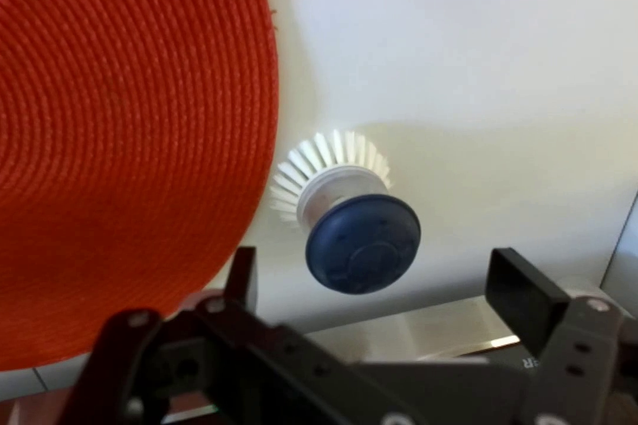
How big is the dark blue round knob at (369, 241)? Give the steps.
Real size: about 5.6 cm
Edge pixels: (312, 273), (416, 216)
Size in pixels = sqrt((416 - 312)^2 + (273 - 216)^2) = 119 px
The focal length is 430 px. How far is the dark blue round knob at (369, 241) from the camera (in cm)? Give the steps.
Distance = focal length * real size / size in pixels = 430 * 5.6 / 119 = 20.2 cm
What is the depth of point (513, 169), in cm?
28.8
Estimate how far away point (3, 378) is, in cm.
29.9
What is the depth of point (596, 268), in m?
0.356
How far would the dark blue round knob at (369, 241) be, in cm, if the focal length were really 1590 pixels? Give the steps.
Distance = focal length * real size / size in pixels = 1590 * 5.6 / 119 = 74.8 cm
